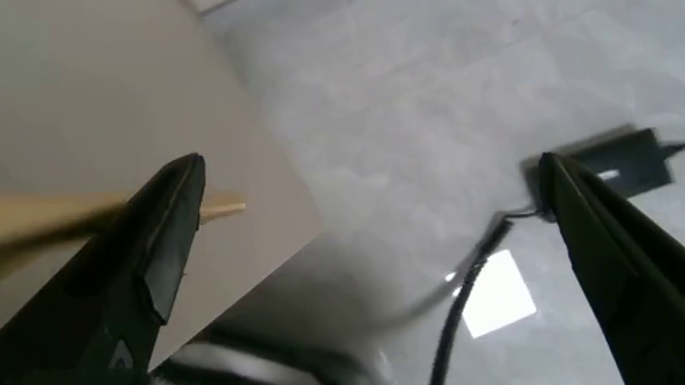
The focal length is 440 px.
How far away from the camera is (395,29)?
739 millimetres

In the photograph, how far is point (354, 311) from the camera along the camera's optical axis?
0.752 m

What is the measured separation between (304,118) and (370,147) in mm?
123

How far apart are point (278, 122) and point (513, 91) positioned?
39.4 centimetres

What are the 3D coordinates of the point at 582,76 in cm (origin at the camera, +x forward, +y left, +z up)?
(71.3, -39.1, 18.9)

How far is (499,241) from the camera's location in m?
0.730

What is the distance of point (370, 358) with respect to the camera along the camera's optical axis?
75.4 cm

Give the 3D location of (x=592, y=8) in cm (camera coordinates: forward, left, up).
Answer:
(71.2, -40.9, 30.2)

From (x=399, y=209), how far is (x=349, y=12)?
13.54 inches

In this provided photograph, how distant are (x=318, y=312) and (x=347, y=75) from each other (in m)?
0.405

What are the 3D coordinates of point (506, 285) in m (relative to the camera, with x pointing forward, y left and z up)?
(0.732, -0.269, -0.152)

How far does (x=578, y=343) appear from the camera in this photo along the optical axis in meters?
0.731

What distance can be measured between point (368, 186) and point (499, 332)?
32.4cm

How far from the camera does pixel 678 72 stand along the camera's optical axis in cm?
69.7

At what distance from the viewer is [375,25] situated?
741 mm

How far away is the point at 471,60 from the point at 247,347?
557mm

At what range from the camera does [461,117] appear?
0.732 meters

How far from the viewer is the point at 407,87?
2.424ft
